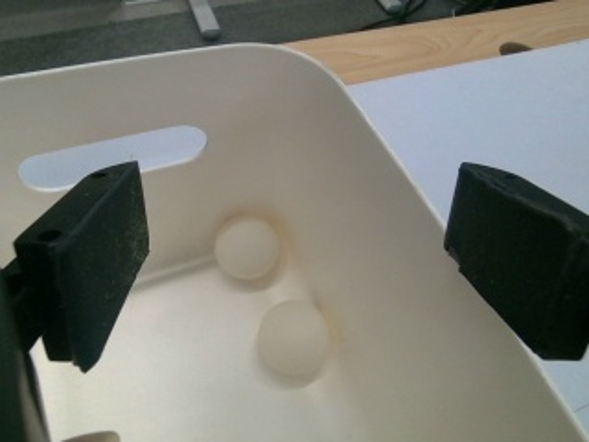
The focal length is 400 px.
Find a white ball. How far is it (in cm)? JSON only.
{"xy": [293, 339], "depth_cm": 23.8}
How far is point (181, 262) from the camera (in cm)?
26.3
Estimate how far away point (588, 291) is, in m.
0.073
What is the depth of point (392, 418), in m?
0.191
